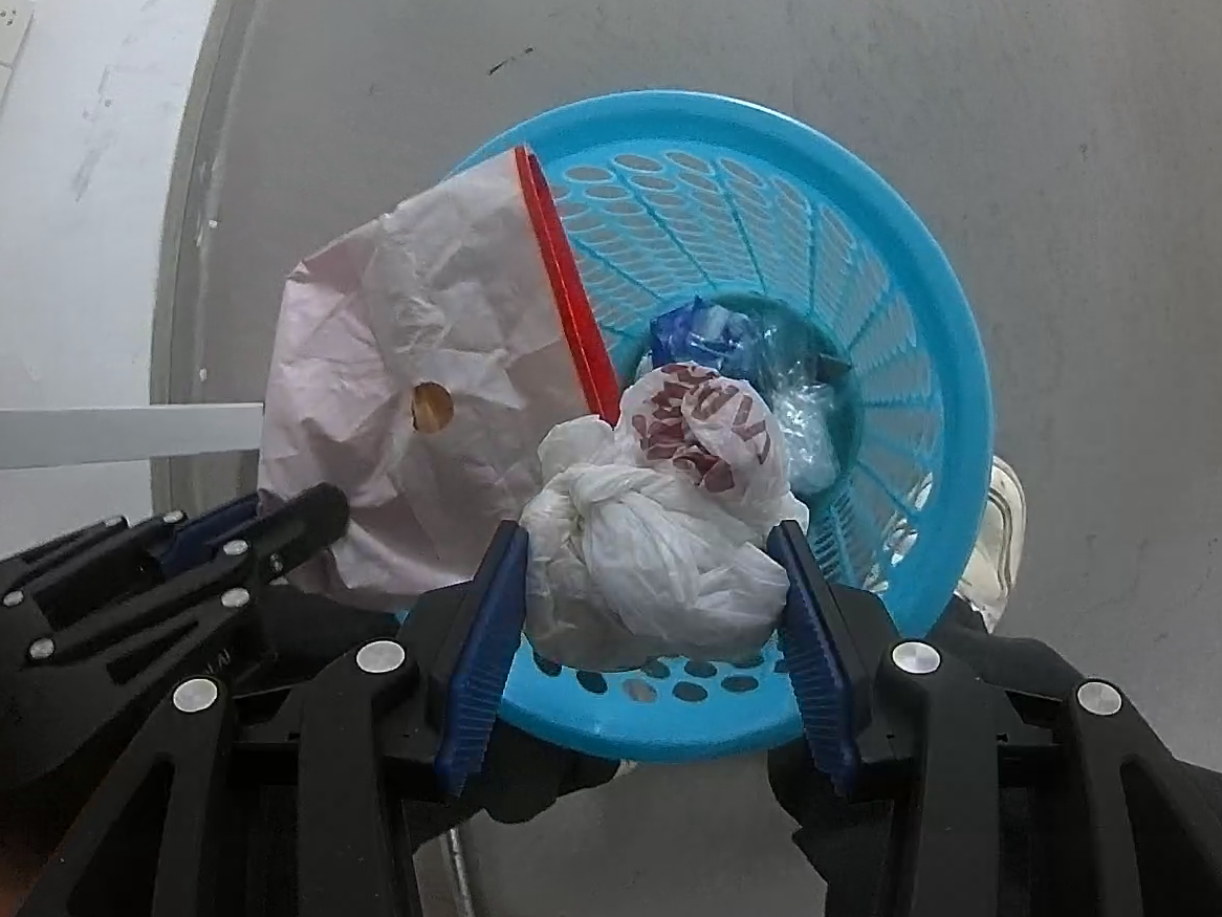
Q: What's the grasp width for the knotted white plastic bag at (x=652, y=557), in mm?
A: Looks like 54 mm.
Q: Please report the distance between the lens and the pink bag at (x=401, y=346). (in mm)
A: Approximately 181 mm.
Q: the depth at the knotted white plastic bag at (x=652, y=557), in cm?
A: 11 cm or so.
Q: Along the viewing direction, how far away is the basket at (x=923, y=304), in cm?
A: It's about 21 cm away.
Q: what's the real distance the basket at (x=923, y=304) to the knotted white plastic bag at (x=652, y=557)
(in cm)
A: My estimate is 15 cm.
